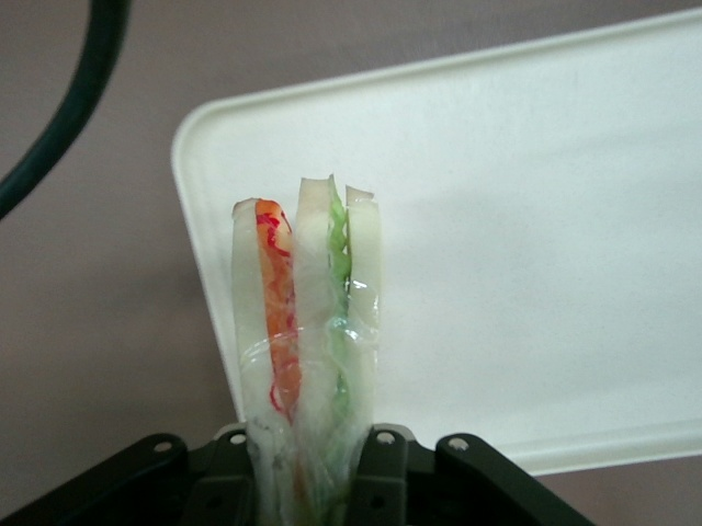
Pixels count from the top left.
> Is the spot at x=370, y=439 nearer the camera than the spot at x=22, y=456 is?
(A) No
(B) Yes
(B)
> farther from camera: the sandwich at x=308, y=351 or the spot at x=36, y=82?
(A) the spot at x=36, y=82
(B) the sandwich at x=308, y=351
(A)
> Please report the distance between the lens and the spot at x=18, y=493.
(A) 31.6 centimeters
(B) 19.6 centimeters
(A)
